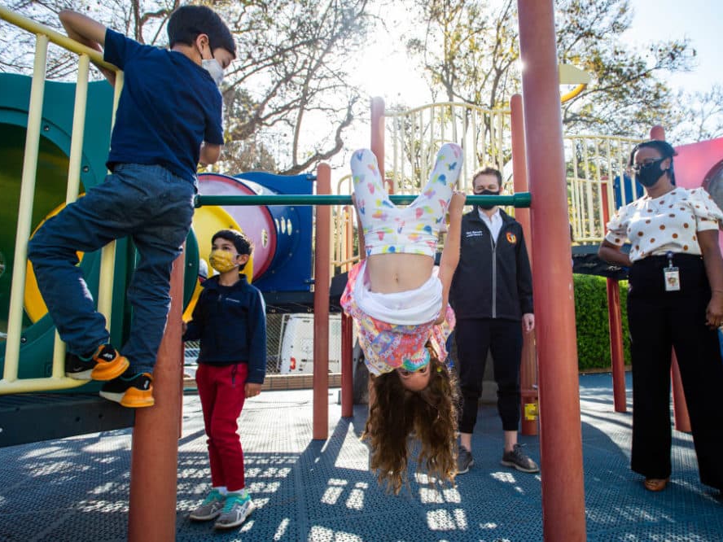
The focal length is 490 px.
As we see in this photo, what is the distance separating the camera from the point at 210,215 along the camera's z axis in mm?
3602

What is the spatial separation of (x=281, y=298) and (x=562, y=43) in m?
13.3

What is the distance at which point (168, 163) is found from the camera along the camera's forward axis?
1561 mm

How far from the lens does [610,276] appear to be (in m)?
4.79

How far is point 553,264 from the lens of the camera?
1.51 m

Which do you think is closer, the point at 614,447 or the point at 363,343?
the point at 363,343

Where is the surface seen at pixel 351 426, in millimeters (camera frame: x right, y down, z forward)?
(-83, 1304, 4113)

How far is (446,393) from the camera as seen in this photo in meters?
2.36

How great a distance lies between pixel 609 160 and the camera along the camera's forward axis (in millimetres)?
4686

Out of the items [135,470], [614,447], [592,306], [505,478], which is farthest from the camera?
[592,306]

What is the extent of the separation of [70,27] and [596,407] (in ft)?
17.1

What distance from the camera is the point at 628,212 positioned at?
107 inches

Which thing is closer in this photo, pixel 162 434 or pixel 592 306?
pixel 162 434

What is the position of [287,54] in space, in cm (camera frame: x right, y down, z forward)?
(-184, -544, 1231)

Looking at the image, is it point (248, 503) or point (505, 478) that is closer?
point (248, 503)

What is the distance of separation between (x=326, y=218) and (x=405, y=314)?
1.84m

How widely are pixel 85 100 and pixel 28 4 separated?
9.79 m

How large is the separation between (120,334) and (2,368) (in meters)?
0.36

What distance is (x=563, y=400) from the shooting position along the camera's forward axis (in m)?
1.45

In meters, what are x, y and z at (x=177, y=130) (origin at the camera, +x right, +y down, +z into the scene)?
(-0.60, -0.46, 1.61)

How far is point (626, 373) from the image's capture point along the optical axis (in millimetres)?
9362

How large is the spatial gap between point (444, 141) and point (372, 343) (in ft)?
10.4

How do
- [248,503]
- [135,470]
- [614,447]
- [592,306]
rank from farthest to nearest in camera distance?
[592,306] → [614,447] → [248,503] → [135,470]
